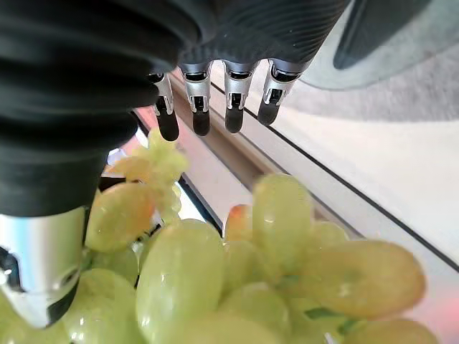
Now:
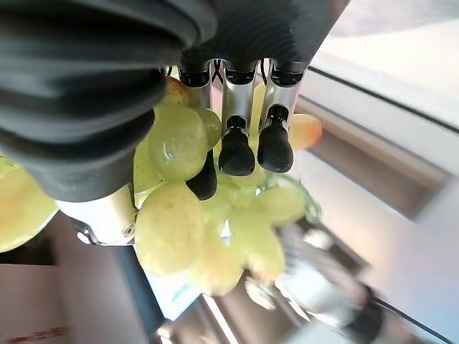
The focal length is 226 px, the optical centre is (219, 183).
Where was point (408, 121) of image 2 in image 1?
[338, 189]
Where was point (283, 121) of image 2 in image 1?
moved
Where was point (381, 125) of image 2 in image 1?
[317, 188]
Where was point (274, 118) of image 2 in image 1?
moved
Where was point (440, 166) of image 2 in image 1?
[360, 232]
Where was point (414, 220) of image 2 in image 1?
hidden
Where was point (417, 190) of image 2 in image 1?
hidden
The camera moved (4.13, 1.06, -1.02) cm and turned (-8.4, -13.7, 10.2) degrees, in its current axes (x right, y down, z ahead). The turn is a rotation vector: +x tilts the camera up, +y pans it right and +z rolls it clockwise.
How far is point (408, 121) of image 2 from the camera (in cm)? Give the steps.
Same point in image 1: (338, 189)
Lens distortion: small
With the camera's turn undone = (338, 189) rotated by (8.4, 13.7, -10.2) degrees = (417, 123)
Parallax in x = 417 - 408 = 9 px, too small to triangulate
Depth ≈ 122.4 cm
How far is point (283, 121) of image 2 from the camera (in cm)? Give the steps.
Same point in image 1: it moved, so can't triangulate
Depth ≈ 13.0 cm
